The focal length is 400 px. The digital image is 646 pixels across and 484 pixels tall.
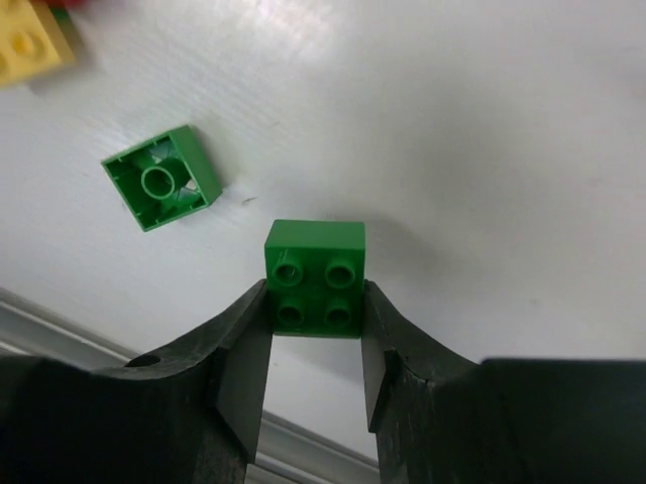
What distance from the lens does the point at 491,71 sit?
156 millimetres

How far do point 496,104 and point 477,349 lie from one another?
0.123 m

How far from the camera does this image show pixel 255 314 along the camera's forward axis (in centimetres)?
11.0

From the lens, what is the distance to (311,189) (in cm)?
17.7

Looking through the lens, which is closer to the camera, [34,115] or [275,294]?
[275,294]

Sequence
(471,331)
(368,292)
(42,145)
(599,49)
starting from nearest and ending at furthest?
(368,292)
(599,49)
(42,145)
(471,331)

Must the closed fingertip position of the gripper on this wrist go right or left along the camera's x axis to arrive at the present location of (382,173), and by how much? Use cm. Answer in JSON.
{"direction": "right", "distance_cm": 2.8}

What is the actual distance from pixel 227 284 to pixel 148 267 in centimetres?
4.0

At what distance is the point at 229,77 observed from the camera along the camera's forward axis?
15.9cm

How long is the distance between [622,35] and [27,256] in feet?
0.918

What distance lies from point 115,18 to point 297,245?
117 mm

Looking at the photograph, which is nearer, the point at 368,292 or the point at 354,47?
the point at 368,292

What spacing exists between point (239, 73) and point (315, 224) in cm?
7.2

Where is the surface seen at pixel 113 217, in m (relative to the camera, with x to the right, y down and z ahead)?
(-0.103, -0.010, 0.185)

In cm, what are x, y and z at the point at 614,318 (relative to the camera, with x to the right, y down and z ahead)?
(14.3, 4.0, 19.8)

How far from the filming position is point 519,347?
0.207 m

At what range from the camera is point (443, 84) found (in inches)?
6.22

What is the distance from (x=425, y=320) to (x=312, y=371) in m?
0.068

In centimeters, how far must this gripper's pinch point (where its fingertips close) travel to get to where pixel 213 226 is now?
6.6

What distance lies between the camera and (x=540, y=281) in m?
0.191

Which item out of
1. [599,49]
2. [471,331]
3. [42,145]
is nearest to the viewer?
[599,49]

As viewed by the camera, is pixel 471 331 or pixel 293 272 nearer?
pixel 293 272

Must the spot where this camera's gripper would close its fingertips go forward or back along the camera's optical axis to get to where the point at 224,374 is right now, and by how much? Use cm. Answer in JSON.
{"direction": "back", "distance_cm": 7.1}

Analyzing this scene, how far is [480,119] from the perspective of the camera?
16.3 centimetres

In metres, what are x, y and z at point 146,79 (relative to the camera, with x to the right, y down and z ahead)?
(-0.076, -0.065, 0.160)

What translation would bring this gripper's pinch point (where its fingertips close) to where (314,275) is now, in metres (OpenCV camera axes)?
(0.000, -0.007, -0.020)

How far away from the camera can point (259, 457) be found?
0.812 feet
